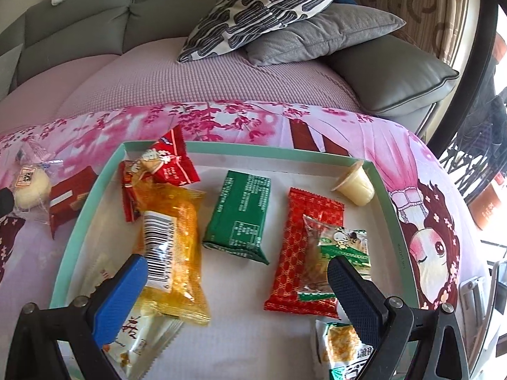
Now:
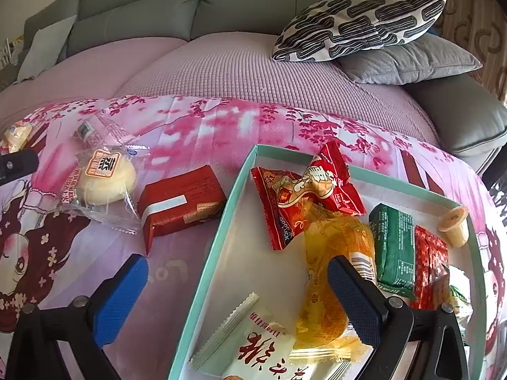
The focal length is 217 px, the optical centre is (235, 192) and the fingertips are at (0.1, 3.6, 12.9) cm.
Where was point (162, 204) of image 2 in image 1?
[58, 199]
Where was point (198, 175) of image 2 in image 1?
[81, 174]
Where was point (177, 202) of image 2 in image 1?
[66, 196]
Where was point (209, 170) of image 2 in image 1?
[90, 169]
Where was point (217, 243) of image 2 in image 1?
[81, 221]
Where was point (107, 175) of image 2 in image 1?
[27, 184]
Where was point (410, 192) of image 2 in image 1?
[285, 156]
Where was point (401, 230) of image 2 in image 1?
[247, 192]
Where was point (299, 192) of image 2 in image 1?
[139, 173]
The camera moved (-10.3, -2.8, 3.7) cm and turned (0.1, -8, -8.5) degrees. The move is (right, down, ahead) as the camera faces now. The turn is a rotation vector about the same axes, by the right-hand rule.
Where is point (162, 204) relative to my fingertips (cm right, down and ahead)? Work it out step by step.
Same point in image 1: (58, 199)
Lens distortion: too large to triangulate
Depth ~ 15.7 cm
Right of the camera ~ -5.5 cm
Down from the camera ~ 0.9 cm
From the fingertips = (right, down, depth) - fingertips = (-5.5, 0.9, 15.7) - (0.1, 3.6, 12.9) = (-5.6, -2.7, 2.8) cm
If I closed now, would that point be between the fingertips? no
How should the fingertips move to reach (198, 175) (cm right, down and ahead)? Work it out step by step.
Same point in image 1: (81, 174)
Lens distortion: too large to triangulate
Depth ~ 17.6 cm
Right of the camera = (x - centre x) * depth / focal length = (198 - 235) * 17.6 / 217 = -3.0 cm
Down from the camera = (y - centre y) * depth / focal length = (175 - 192) * 17.6 / 217 = -1.4 cm
From the fingertips = (right, down, depth) - fingertips = (-3.0, -1.4, 17.6) - (0.1, 3.6, 12.9) = (-3.1, -5.0, 4.7) cm
If I closed now, would that point be between the fingertips? no
